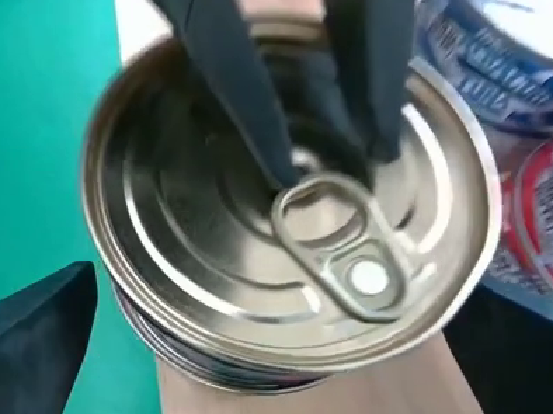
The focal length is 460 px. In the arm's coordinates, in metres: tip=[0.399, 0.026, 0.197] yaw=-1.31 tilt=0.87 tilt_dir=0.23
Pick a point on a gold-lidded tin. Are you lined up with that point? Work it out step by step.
Gold-lidded tin: pixel (208, 251)
Spot straight below the gripper: (277, 288)
Gap right in the picture: about -0.016 m
Gap up in the picture: about 0.001 m
Picture right, in the arm's axes = (cos(yaw), sin(yaw)) = (cos(-1.31), sin(-1.31)) = (0.258, -0.966)
Picture up, in the arm's axes = (-sin(yaw), cos(yaw)) = (0.966, 0.258)
Move = gap right * picture right + gap up * picture up = -0.016 * (0.258, -0.966) + 0.001 * (0.966, 0.258) = (-0.003, 0.016) m
New position = tip + move = (0.399, 0.026) + (-0.003, 0.016) = (0.396, 0.042) m
Length of the move = sqrt((-0.003)^2 + 0.016^2) = 0.016 m
Lined up (within 0.02 m)? 0.016 < 0.02, so yes
